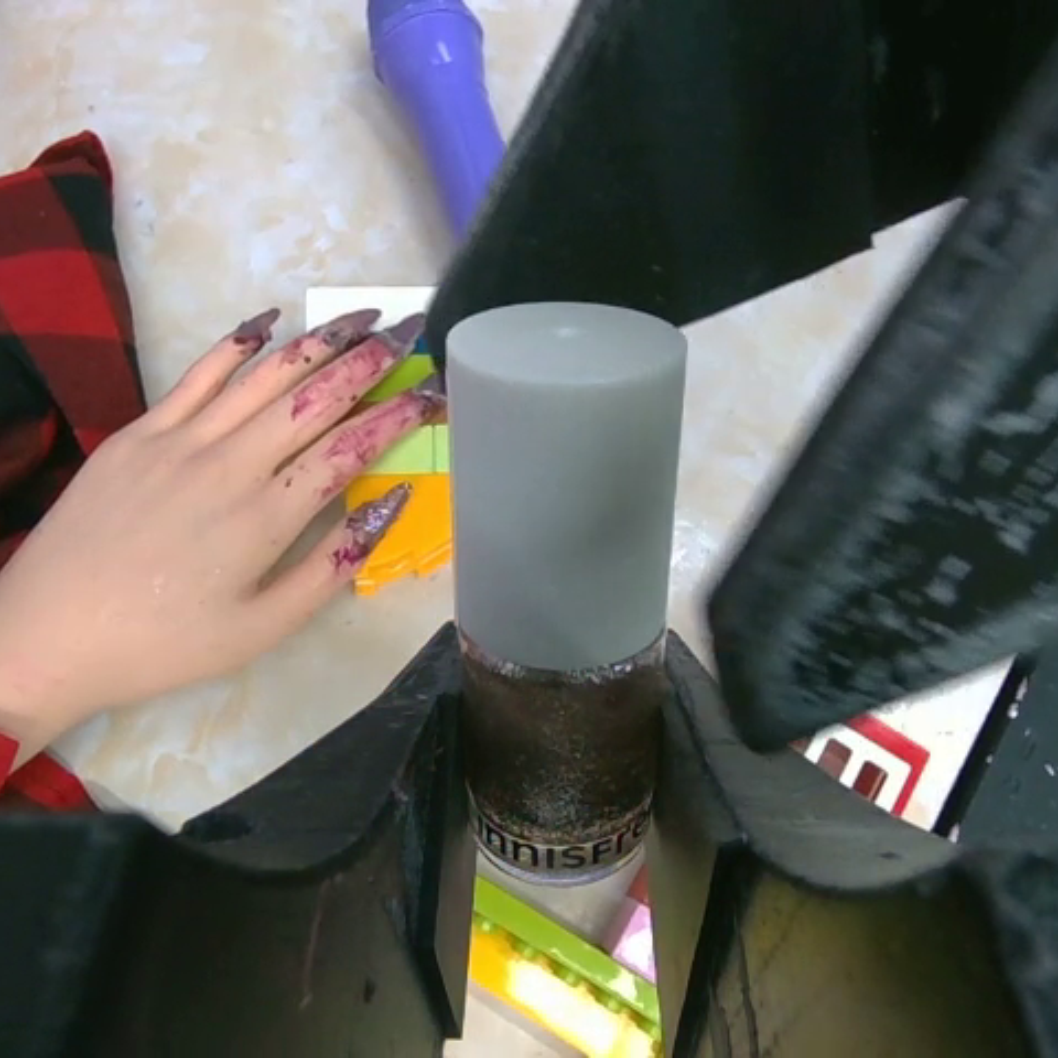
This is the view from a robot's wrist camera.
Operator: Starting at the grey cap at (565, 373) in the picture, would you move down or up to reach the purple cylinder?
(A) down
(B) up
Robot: B
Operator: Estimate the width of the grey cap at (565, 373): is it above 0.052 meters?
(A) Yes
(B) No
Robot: B
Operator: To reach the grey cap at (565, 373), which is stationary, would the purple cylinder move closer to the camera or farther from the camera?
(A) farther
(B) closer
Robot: B
